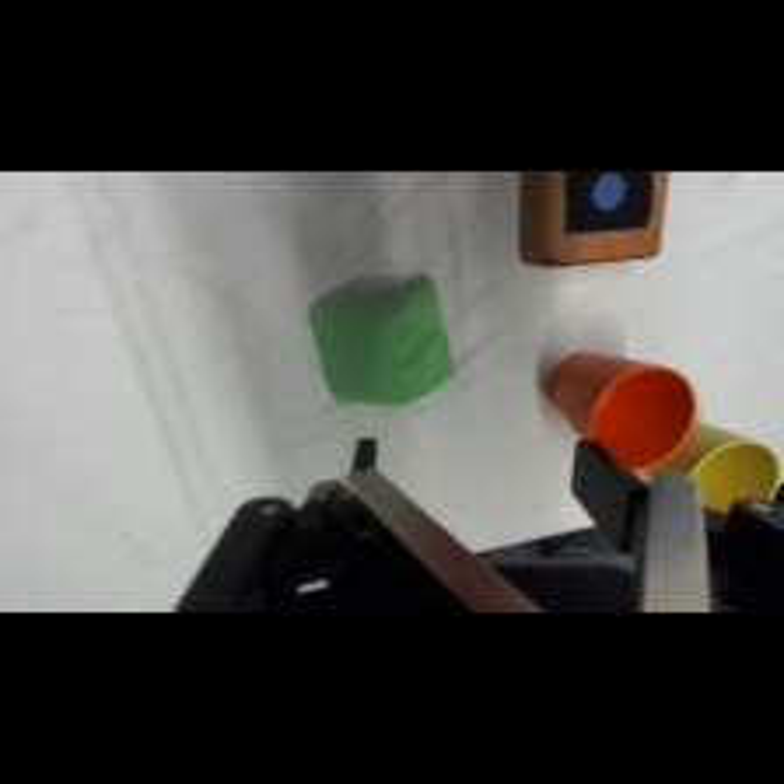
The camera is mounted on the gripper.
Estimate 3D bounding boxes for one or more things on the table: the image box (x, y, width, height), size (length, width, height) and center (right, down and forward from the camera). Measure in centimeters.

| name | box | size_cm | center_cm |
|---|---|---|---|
| green cube | [312, 276, 143, 130] | [9.6, 8.6, 4.6] | [-0.7, -3.6, 31.2] |
| orange cup | [550, 354, 146, 118] | [8.5, 7.1, 7.2] | [17.6, 0.7, 33.5] |

